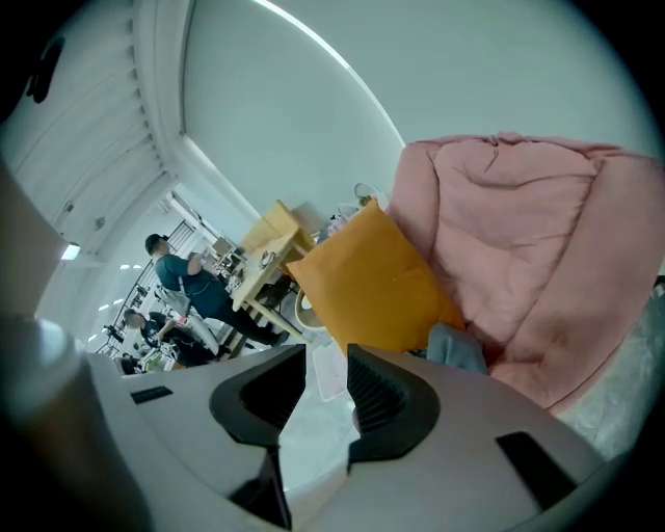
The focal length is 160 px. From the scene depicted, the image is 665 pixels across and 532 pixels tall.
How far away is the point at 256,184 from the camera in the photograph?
1.411 m

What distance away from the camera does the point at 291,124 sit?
77.5 centimetres

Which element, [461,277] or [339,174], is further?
[339,174]

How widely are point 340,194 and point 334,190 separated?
0.056 metres

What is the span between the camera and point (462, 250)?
0.357 m

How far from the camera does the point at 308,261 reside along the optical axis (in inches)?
19.53

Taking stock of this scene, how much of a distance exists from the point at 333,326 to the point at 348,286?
0.133m

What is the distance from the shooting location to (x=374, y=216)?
43.9cm

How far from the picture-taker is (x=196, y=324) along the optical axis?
3.641 ft

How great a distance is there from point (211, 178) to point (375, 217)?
2.066 meters

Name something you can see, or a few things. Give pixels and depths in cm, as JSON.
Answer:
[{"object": "cushion", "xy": [376, 282], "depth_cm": 40.3}, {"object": "cloth", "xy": [457, 350], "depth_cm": 24.0}]

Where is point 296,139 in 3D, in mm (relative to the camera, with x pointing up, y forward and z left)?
(831, 863, 235)

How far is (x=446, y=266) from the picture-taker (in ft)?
1.355

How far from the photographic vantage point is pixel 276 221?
1390mm

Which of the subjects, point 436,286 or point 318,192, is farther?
point 318,192

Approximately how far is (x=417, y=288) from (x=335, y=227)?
0.806m

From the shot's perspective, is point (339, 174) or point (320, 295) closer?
point (320, 295)

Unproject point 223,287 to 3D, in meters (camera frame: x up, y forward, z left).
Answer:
(-0.214, 1.321, 1.037)
